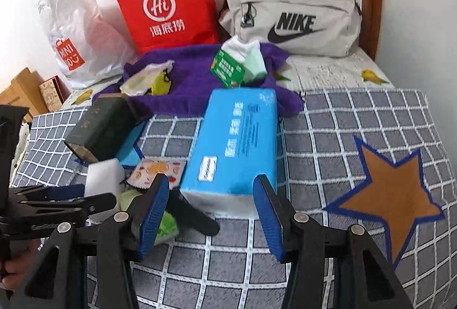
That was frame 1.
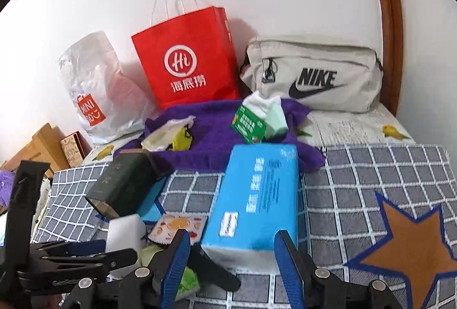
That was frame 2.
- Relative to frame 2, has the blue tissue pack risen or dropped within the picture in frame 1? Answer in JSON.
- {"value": "risen"}
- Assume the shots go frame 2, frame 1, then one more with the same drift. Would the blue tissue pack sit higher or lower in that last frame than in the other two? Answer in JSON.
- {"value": "higher"}
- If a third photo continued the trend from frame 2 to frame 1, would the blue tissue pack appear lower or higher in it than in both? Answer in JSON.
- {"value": "higher"}
